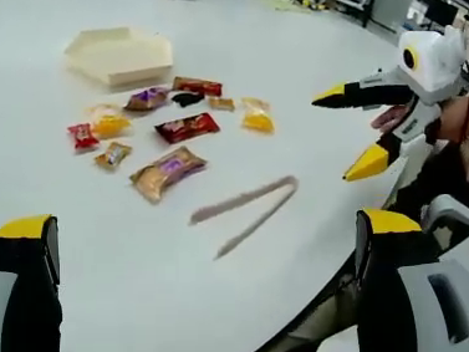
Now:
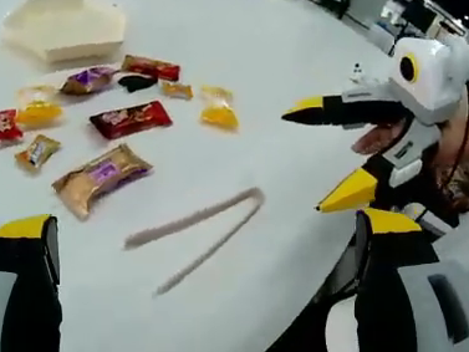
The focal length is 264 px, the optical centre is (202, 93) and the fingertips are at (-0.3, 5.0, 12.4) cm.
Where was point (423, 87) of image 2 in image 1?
[422, 73]
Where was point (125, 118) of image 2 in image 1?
[182, 127]
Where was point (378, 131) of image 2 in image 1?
[393, 111]
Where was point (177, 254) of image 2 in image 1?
[231, 227]
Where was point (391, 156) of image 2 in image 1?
[399, 132]
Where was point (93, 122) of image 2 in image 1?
[158, 130]
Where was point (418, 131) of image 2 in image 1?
[422, 110]
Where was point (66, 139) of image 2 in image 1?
[136, 145]
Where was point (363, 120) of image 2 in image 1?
[379, 101]
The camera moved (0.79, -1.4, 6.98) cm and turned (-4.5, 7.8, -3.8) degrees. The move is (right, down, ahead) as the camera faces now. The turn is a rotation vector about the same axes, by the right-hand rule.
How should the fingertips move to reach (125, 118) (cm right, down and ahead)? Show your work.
Match in image 1: (182, 127)
Lens distortion: too large to triangulate
Depth ≈ 26.9 cm
Right of the camera ≈ -8.1 cm
Down from the camera ≈ 2.7 cm
Offset = (right, down, depth) − fingertips = (-8.1, 2.7, 26.9) − (-0.3, 5.0, 12.4) = (-7.8, -2.3, 14.5) cm
Between the fingers? no
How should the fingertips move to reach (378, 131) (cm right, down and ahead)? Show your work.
Match in image 1: (393, 111)
Lens distortion: too large to triangulate
Depth ≈ 24.3 cm
Right of the camera ≈ 19.6 cm
Down from the camera ≈ 4.2 cm
Offset = (right, down, depth) − fingertips = (19.6, 4.2, 24.3) − (-0.3, 5.0, 12.4) = (19.9, -0.8, 11.9) cm
Between the fingers? no
